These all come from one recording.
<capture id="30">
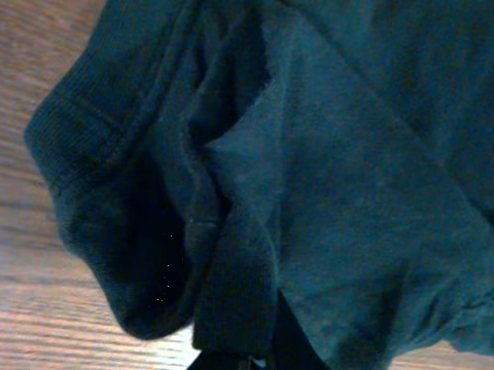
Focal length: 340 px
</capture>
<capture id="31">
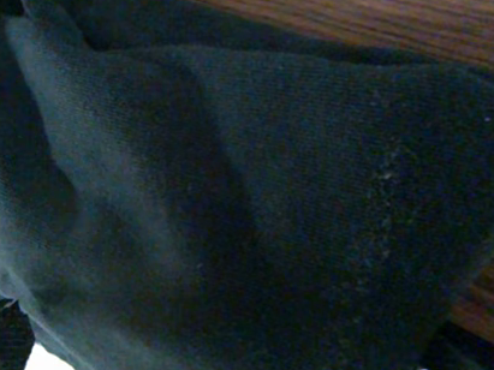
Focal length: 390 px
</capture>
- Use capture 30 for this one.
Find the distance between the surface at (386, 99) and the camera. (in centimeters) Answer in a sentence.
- It's about 11.9 cm away.
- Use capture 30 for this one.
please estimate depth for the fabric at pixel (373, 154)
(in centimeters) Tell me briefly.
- 11.6 cm or so.
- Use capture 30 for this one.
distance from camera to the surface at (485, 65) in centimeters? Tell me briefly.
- Looks like 13.3 cm.
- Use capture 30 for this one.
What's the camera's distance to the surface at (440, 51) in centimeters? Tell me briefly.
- 12.4 cm, roughly.
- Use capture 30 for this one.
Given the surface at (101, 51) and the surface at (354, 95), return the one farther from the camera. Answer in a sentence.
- The surface at (354, 95) sits farther back.
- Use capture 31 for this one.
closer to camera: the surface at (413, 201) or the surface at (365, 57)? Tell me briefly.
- Going with the surface at (413, 201).
